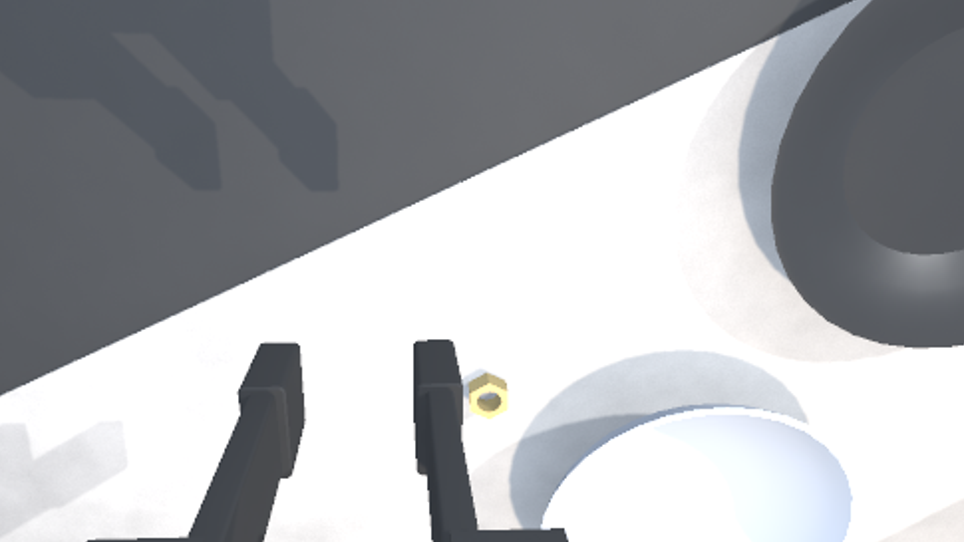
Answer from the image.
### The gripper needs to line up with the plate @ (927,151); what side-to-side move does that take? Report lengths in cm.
Looks like 19.9 cm to the right.

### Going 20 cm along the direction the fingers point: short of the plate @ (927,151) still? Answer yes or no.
No.

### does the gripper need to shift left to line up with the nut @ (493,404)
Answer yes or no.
No.

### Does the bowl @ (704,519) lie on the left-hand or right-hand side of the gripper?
right

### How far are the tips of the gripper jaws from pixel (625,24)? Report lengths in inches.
5.9 in from the fingertips.

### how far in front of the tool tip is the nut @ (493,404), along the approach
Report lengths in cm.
Around 9.0 cm forward.

